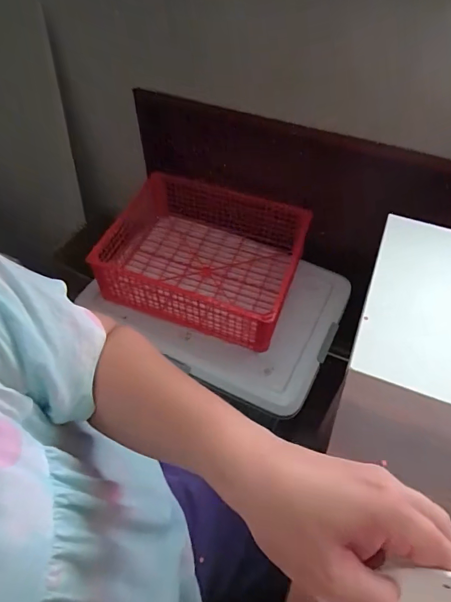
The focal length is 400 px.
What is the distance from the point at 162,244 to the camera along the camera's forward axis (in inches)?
42.43

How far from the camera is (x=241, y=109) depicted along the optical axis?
2.781ft

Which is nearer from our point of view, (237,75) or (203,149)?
(237,75)

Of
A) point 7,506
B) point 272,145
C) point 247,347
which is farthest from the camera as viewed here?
point 247,347

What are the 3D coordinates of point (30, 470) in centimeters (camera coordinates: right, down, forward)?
(-11.6, 10.1, 23.7)

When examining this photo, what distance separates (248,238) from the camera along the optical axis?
42.95 inches

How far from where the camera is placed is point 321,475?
8.59 inches

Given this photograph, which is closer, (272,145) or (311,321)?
(272,145)

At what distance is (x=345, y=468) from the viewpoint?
225mm

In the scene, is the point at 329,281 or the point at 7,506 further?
the point at 329,281

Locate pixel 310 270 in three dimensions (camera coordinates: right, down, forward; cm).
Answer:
(22.5, -8.1, 105.1)

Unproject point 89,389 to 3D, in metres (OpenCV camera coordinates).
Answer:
(-0.104, 0.067, 0.305)

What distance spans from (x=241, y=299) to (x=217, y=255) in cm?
14.9

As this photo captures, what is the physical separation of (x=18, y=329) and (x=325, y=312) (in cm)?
80.5

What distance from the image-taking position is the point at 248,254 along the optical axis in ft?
3.512

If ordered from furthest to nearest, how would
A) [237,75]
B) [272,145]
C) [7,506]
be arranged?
[272,145], [237,75], [7,506]

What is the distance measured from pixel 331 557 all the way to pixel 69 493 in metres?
0.165

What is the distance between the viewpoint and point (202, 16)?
0.604m

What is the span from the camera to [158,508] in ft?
1.411

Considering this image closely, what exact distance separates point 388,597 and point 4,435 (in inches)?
8.68

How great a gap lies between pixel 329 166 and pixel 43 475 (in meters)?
0.833

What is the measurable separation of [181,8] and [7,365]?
62.1 centimetres

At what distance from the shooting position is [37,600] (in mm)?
220
